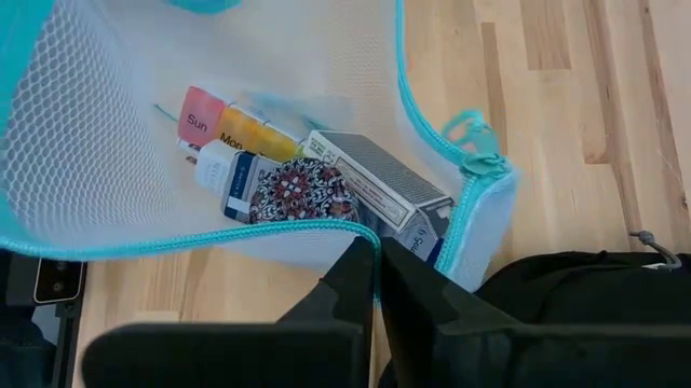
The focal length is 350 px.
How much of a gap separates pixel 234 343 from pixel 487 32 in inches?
16.16

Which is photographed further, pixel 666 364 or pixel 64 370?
pixel 64 370

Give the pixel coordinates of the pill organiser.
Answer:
(220, 127)

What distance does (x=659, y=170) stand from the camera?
1.088 ft

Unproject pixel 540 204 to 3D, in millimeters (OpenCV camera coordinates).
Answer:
(186, 10, 332)

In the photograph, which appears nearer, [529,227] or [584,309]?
[584,309]

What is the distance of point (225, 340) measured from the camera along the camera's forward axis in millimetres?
34

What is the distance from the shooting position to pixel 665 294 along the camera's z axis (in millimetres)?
262

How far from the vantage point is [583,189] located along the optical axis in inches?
13.09

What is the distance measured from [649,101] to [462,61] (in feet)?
0.615

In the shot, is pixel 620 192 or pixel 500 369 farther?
pixel 620 192

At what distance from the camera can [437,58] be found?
0.362 meters

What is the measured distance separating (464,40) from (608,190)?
20.5 cm

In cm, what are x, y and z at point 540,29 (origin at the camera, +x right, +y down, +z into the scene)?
(20.4, -17.2, 36.2)

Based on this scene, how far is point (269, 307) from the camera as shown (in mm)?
325

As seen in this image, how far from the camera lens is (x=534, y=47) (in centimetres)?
35.9

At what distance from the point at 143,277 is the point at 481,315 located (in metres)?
0.355

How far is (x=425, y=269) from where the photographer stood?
0.262ft
